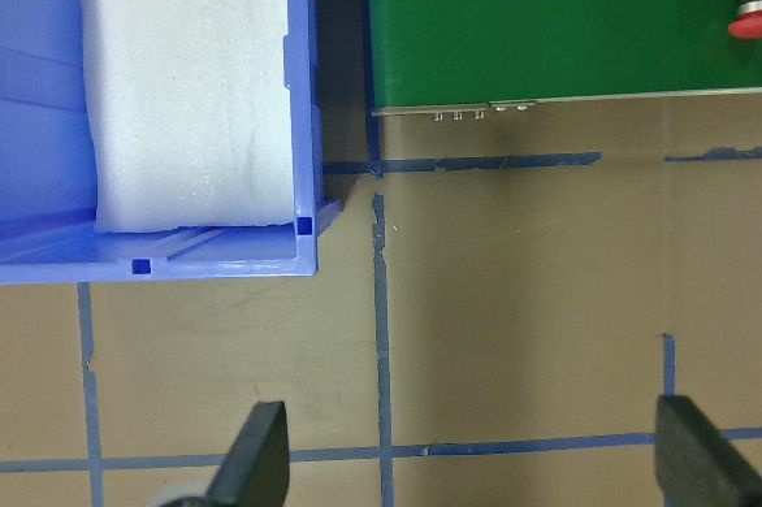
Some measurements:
Input: Is the red-capped button near <761, 25> beyond where the jaws end up after a 50 cm advance along their pointing direction? (yes/no)
Output: no
Input: Does the robot need to move its hand up or down, as its camera sees things, to point at the red-capped button near <761, 25>?
Output: up
Input: Does reaching the red-capped button near <761, 25> mean moving the hand left or right?
Output: right
